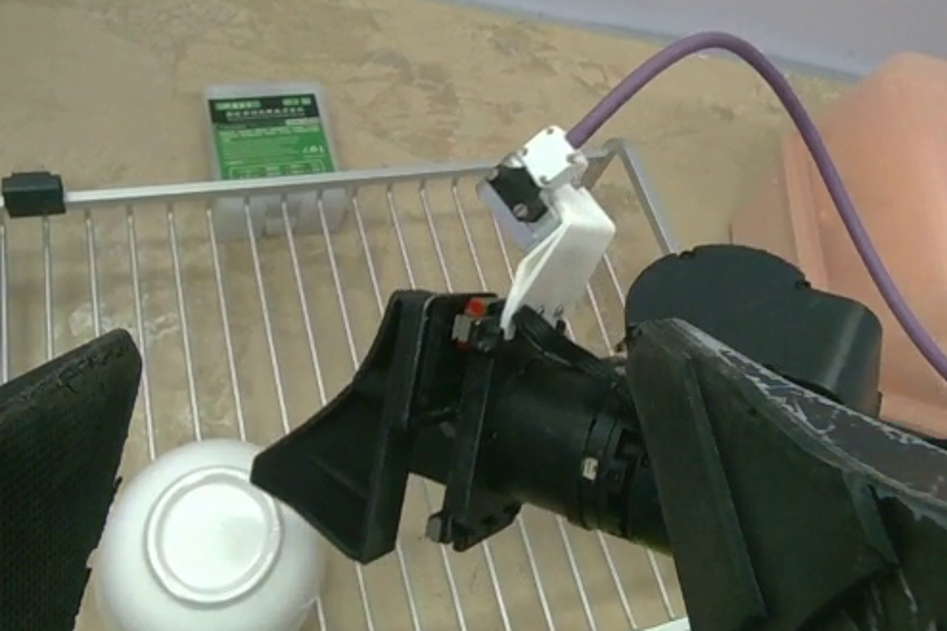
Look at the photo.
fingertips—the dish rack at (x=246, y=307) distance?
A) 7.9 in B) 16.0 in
B)

